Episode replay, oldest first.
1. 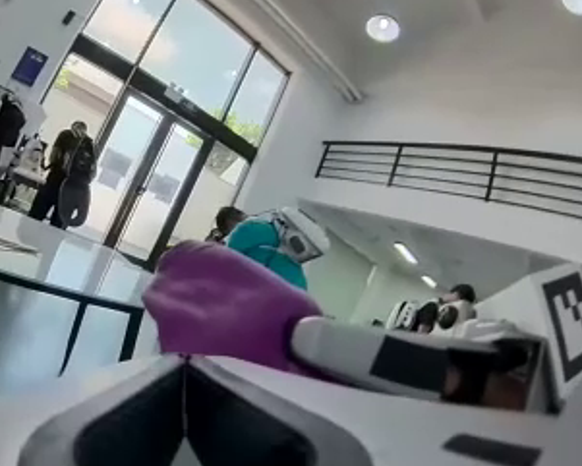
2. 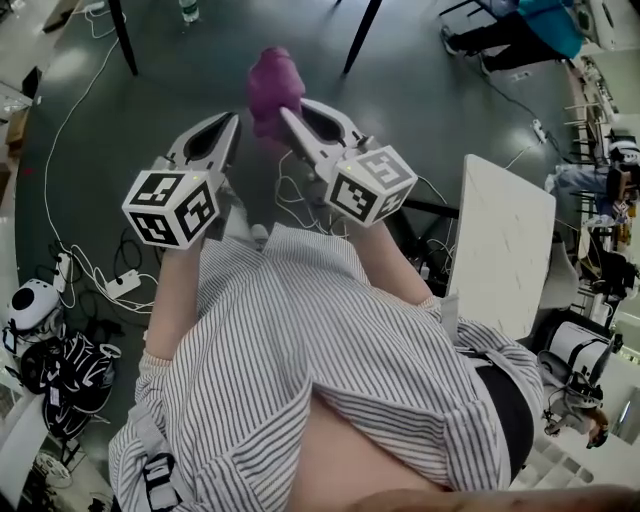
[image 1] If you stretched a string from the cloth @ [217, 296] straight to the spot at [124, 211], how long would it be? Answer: 4.3 metres
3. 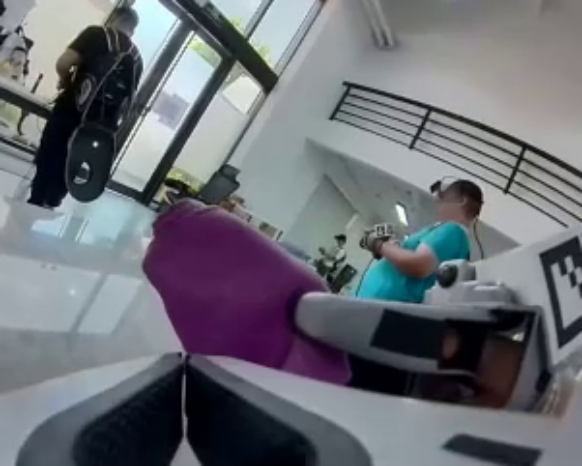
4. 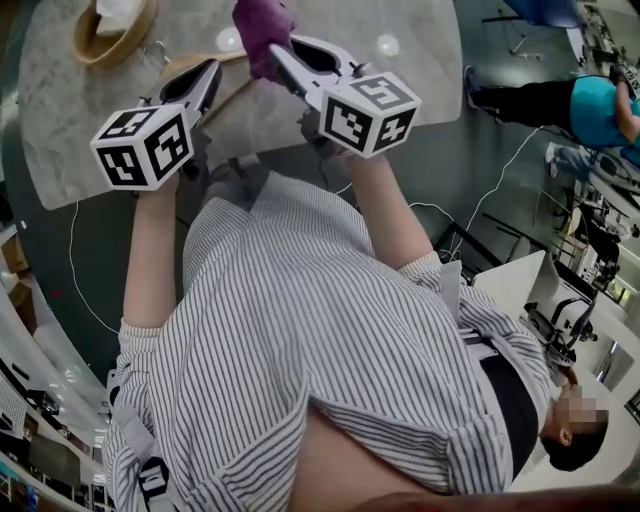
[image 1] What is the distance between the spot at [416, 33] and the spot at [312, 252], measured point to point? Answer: 5.5 metres
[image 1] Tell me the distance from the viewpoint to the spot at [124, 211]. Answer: 3.8 metres
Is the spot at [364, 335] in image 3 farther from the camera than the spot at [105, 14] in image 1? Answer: Nope
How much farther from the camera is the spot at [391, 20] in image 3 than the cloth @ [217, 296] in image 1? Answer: 5.0 metres
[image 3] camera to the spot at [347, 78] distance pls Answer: 5.3 metres
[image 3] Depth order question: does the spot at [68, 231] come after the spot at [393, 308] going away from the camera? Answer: Yep
